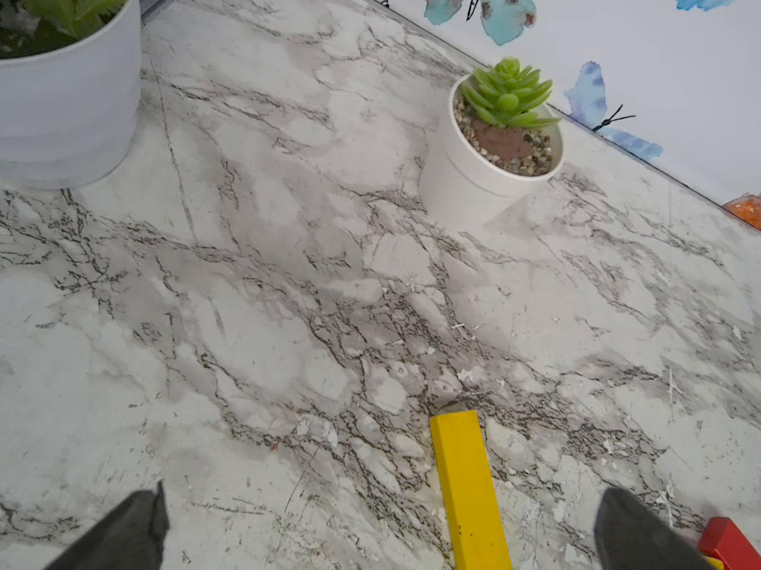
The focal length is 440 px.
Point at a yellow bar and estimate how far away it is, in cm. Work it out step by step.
Location: (481, 553)
Endpoints: (445, 506), (495, 495)
Size in the image = √((495 − 445)² + (506 − 495)²) = 51 px
True size ≈ 3.2 cm
Depth = focal length × true size / size in the image = 440 × 3.2 / 51 = 27.6 cm
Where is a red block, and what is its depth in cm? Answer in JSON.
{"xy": [722, 542], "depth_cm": 30.4}
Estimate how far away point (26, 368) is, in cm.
24.4
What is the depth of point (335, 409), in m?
0.282
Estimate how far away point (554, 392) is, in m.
0.332
